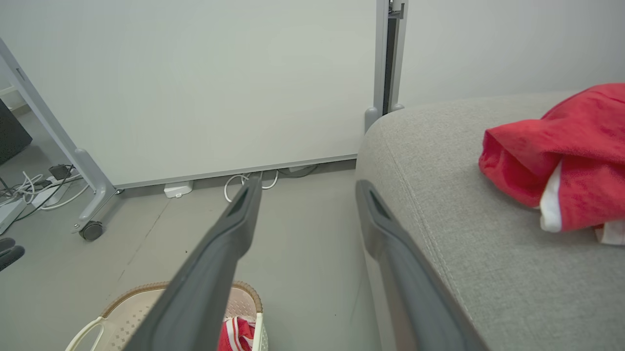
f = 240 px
Input: Any idea how far the grey seat at (439,194) is from the cream basket at (121,311), in millimetres?
Output: 549 millimetres
Input: Find the distance between the surface at (130,167) and the camera. Answer in millimetres.
Output: 806 millimetres
Input: Tell me the distance between the camera and the grey seat at (439,194). Answer in millimetres.
Output: 259 millimetres
Input: What depth would a depth sensor at the camera report for the cream basket at (121,311), in millimetres?
Output: 410 millimetres
Input: Quick one: depth of the surface at (327,33), in millimetres?
Output: 594 millimetres
Input: From where this photo was taken, how far away is the surface at (181,242), in millimetres?
Output: 703 millimetres
